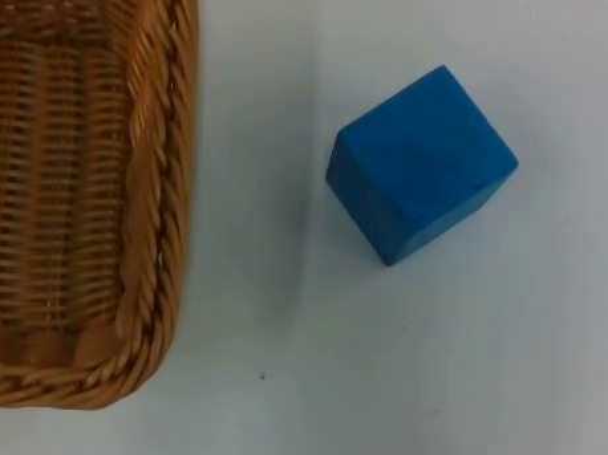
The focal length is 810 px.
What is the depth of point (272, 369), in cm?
34.5
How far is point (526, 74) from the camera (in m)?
0.36
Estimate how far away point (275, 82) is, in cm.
36.6
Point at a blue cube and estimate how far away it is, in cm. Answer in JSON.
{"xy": [420, 162], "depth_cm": 30.8}
